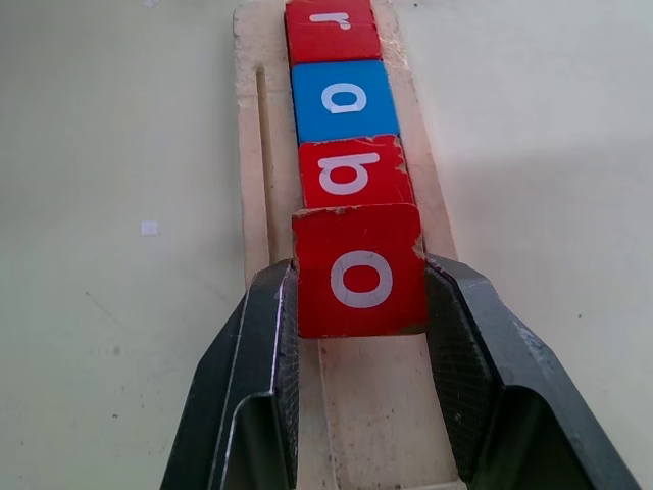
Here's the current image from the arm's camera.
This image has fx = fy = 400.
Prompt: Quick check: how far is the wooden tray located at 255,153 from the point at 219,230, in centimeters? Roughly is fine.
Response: 3

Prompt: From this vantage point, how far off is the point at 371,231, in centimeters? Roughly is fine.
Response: 9

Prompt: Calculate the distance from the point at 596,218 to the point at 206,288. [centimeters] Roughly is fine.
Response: 12

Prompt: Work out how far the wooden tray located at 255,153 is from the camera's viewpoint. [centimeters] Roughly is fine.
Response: 13

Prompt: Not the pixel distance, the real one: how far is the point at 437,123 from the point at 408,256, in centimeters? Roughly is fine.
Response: 6

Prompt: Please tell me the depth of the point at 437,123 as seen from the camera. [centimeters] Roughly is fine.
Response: 13

